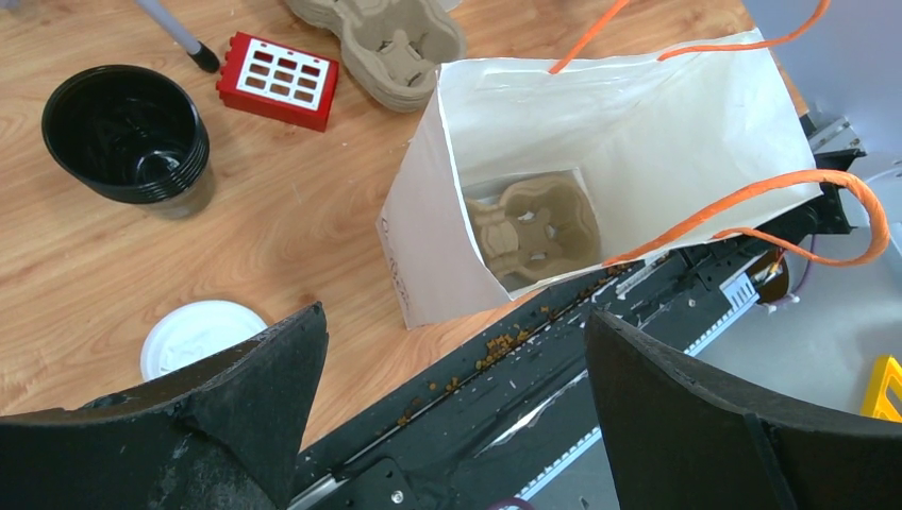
**Question:** Tell me the sideways offset of the white lid at pixel (x=204, y=326) relative to the end effector. Answer in a sentence.
**Answer:** To be in line with the white lid at pixel (x=204, y=326), the fingertips should slide 20.9 centimeters left.

**Question:** Is the gripper to the left of the paper bag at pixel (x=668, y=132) in the image?
**Answer:** Yes.

**Question:** What's the lateral misalignment of the black cup relative to the jaws? Answer in a sentence.
**Answer:** The lateral offset of the black cup from the gripper fingertips is 26.1 centimeters left.

**Question:** Estimate how much forward motion is left before the fingertips come level with the white lid at pixel (x=204, y=326). Answer in a sentence.
**Answer:** The approach depth from the fingertips to the white lid at pixel (x=204, y=326) is about 11.2 centimeters.

**Question:** what is distance of the paper bag to the camera
Answer in a sentence.
**Answer:** The camera is separated from the paper bag by 35.0 centimeters.

